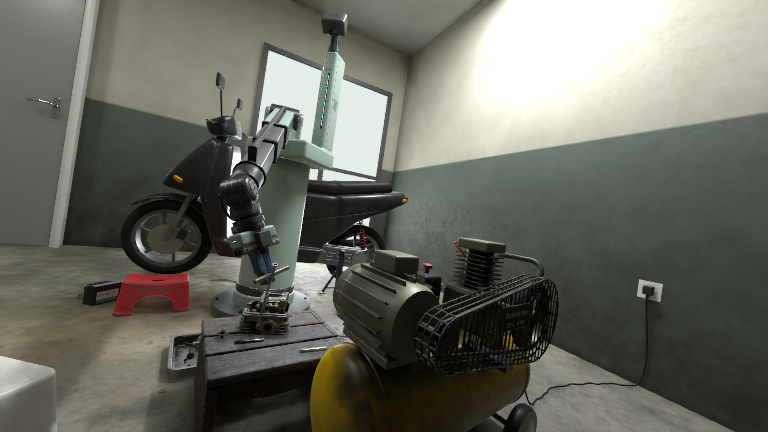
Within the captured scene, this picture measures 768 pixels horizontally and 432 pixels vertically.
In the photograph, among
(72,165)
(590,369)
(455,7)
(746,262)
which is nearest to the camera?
(746,262)

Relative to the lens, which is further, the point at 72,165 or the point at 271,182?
the point at 72,165

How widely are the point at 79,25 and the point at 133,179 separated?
3.719 ft

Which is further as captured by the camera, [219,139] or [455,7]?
[455,7]

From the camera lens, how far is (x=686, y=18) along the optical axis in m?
1.21

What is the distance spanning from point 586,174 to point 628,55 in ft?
2.02

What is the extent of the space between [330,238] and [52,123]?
2.17m

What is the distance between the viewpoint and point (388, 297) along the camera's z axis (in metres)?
0.45

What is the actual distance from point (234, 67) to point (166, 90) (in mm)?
602

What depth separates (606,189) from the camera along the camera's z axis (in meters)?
1.39

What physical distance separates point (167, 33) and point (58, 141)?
1185 mm

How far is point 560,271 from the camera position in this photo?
5.023 ft

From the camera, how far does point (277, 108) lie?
1335mm

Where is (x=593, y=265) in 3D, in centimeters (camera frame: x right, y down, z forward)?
(107.8, 25.5, 139.6)

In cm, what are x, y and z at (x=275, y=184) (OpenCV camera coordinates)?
(-52.4, -15.2, 130.9)

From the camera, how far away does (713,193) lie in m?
1.07

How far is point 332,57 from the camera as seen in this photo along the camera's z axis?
1.40m

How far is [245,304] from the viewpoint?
1292mm

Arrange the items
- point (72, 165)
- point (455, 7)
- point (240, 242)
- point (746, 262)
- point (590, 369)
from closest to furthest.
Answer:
point (240, 242)
point (746, 262)
point (590, 369)
point (72, 165)
point (455, 7)

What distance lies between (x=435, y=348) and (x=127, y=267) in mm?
2241

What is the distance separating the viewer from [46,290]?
1272mm

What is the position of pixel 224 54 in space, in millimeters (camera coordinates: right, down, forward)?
(-1471, -1490, 2501)

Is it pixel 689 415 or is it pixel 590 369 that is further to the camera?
pixel 590 369
